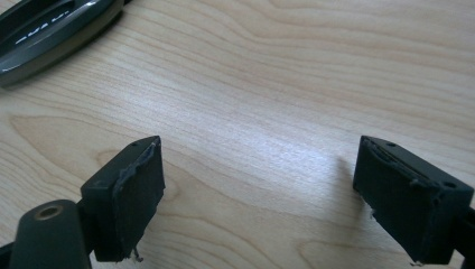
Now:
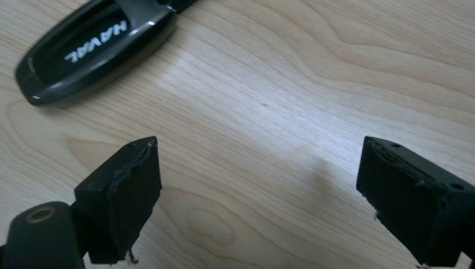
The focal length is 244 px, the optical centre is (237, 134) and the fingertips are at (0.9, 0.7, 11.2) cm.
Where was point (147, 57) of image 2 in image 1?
[96, 38]
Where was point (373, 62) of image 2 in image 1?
[308, 20]
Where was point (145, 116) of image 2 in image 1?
[91, 88]
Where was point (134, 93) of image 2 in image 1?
[83, 70]
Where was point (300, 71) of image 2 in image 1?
[240, 34]
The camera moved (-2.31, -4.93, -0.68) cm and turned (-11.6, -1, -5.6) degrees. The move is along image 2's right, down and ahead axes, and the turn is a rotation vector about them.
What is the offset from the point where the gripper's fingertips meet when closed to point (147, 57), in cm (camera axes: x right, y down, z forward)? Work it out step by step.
In image 1: (96, 38)
Lens distortion: small
With the camera's turn undone = (96, 38) rotated by (11.6, 1, 5.6) degrees = (99, -39)
Shift in y = -39 - 57 = -96 px
Pixels from centre = -39 - 134 = -173 px
Depth = (focal length * move down - pixels from centre * move ahead) / shift = (244 * (-4.93) - (-173) * (-0.68)) / (-96) = (-1202.92 - 117.64) / (-96) = -1320.56 / (-96) = 13.8 cm
Right of the camera = (x - centre x) * depth / focal length = (147 - 237) * 13.8 / 244 = -5.1 cm
Down from the camera = (y - centre y) * depth / focal length = (57 - 134) * 13.8 / 244 = -4.4 cm
Offset = (right, down, depth) - fingertips = (-5.1, -4.4, 13.8) - (0.9, 0.7, 11.2) = (-6.0, -5.1, 2.6) cm
Between the fingers? no
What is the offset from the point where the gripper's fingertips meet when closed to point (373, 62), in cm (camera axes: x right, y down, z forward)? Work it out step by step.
In image 1: (308, 20)
Lens distortion: small
With the camera's turn undone = (308, 20) rotated by (11.6, 1, 5.6) degrees = (337, -39)
Shift in y = -39 - 62 = -101 px
Pixels from centre = -39 - 134 = -173 px
Depth = (focal length * move down - pixels from centre * move ahead) / shift = (244 * (-4.93) - (-173) * (-0.68)) / (-101) = (-1202.92 - 117.64) / (-101) = -1320.56 / (-101) = 13.1 cm
Right of the camera = (x - centre x) * depth / focal length = (373 - 237) * 13.1 / 244 = 7.3 cm
Down from the camera = (y - centre y) * depth / focal length = (62 - 134) * 13.1 / 244 = -3.9 cm
Offset = (right, down, depth) - fingertips = (7.3, -3.9, 13.1) - (0.9, 0.7, 11.2) = (6.4, -4.6, 1.9) cm
Between the fingers? no
